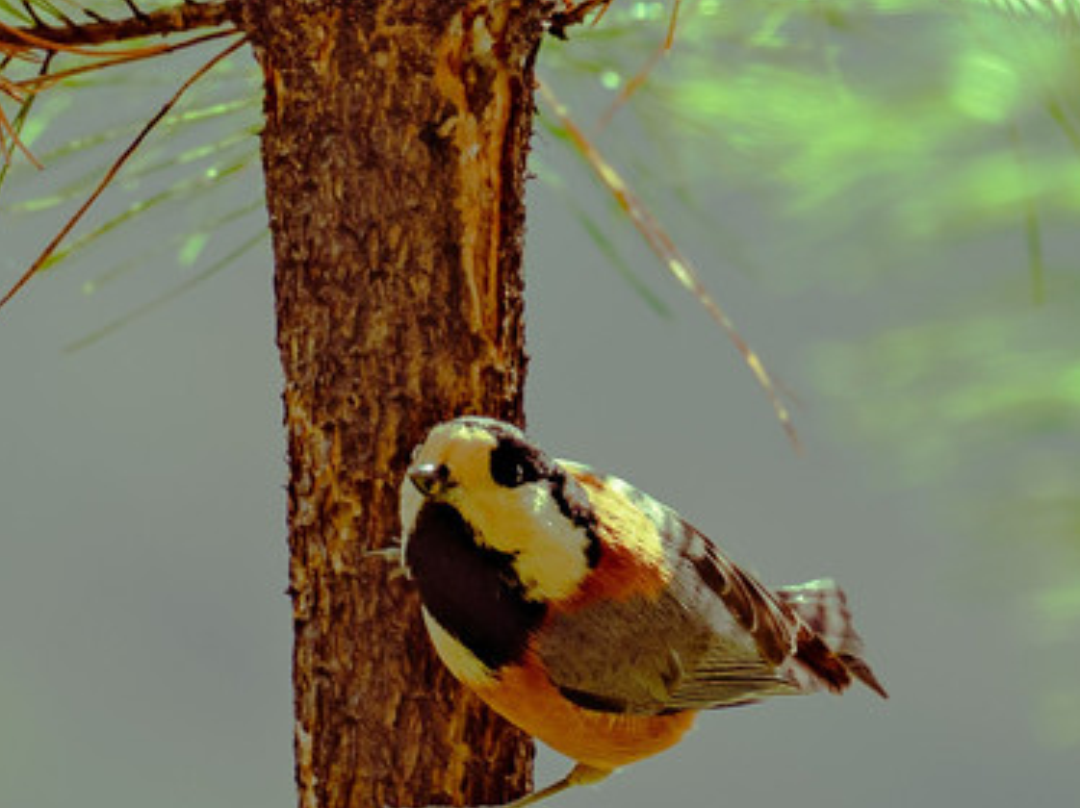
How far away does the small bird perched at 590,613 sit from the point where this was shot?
76.5cm
